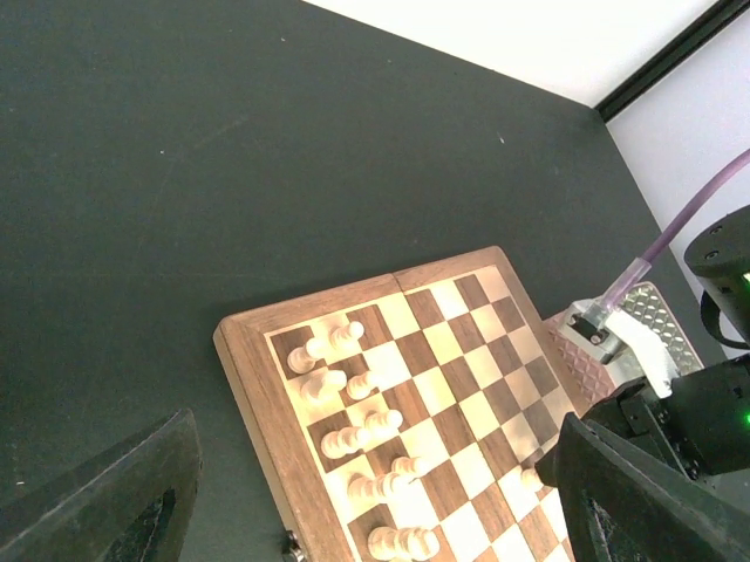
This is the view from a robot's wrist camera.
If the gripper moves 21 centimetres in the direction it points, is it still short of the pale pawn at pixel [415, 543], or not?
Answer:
No
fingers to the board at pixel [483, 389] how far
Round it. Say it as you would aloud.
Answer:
Twenty-eight centimetres
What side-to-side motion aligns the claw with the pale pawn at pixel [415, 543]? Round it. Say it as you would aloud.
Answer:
Two centimetres right
